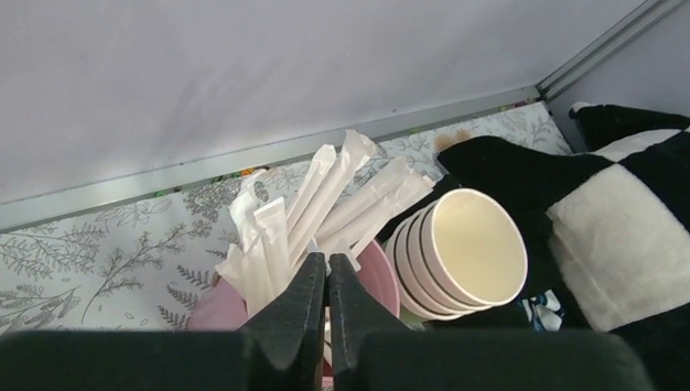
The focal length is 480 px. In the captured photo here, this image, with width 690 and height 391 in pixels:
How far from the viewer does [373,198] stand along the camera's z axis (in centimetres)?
28.5

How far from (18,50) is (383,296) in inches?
9.71

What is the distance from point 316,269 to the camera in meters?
0.12

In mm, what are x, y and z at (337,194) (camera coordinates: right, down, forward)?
(-5, -1, 285)

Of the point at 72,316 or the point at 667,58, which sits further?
the point at 667,58

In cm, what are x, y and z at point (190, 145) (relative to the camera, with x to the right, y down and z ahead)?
(-14.0, -4.5, 42.6)

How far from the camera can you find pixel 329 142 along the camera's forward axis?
21.37 inches

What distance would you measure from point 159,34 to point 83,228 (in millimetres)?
189

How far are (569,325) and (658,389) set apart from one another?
10.0 centimetres

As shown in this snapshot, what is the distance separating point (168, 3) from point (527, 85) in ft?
2.23

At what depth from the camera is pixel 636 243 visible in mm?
479

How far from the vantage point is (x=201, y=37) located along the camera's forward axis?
297 millimetres

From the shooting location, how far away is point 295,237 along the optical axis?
0.940 feet

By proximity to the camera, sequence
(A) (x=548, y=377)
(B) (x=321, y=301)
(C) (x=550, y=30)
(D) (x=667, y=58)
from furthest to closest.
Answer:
(D) (x=667, y=58) > (C) (x=550, y=30) > (B) (x=321, y=301) > (A) (x=548, y=377)

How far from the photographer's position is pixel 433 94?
61.4cm

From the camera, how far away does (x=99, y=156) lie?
1.208ft

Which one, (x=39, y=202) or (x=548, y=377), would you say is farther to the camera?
(x=39, y=202)

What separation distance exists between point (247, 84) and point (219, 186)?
116mm

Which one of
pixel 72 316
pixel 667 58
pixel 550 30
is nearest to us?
pixel 72 316

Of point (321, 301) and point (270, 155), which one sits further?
point (270, 155)

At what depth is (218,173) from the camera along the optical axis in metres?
0.47

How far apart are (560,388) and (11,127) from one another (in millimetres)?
342

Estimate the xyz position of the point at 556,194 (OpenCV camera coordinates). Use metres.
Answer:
(0.226, -0.001, 0.511)
